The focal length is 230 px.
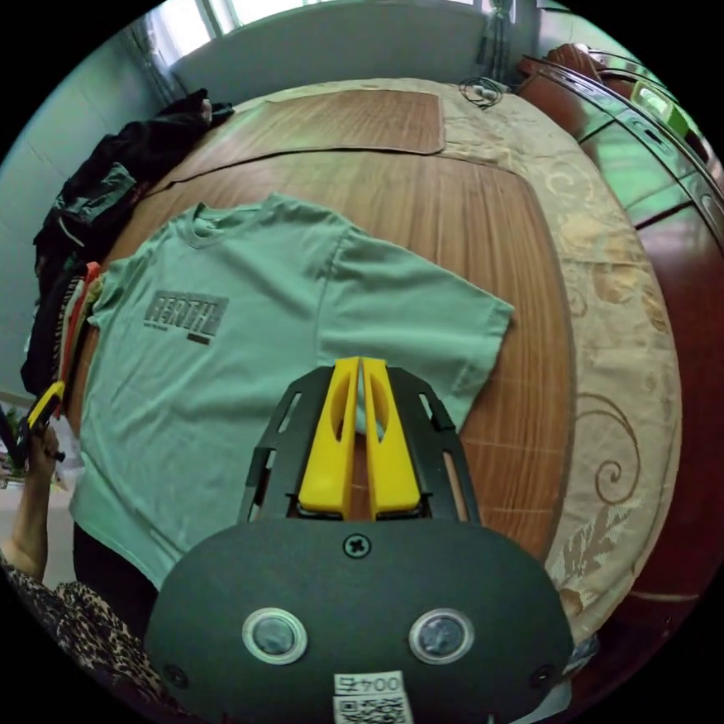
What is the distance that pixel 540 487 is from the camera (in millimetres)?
182

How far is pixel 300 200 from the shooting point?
1.051ft

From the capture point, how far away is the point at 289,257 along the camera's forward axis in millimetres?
292

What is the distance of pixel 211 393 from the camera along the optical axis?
0.254 metres

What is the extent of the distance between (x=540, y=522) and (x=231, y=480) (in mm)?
359

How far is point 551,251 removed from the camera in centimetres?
26.0

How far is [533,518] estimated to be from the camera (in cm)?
17.2

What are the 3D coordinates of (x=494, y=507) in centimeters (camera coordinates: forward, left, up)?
(18.5, -13.8, -14.9)

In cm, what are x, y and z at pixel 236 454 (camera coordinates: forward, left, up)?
(23.1, 14.6, -10.5)

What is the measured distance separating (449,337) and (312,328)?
0.150 meters

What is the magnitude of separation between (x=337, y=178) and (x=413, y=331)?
1.071ft

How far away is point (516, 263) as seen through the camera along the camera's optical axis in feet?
0.859

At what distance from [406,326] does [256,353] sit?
177 millimetres

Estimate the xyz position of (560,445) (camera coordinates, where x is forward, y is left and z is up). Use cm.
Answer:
(19.1, -22.6, -9.1)

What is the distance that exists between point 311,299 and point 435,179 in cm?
31.7

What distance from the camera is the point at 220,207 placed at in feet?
1.180

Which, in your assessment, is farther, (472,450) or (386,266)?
(386,266)

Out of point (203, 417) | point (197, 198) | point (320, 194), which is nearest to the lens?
point (203, 417)

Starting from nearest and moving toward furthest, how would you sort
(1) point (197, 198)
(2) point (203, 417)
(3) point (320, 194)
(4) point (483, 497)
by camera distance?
(4) point (483, 497)
(2) point (203, 417)
(3) point (320, 194)
(1) point (197, 198)

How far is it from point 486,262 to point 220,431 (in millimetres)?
402

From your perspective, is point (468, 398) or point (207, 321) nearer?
point (468, 398)

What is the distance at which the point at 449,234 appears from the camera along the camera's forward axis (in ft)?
0.939

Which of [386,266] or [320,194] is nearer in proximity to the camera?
[386,266]
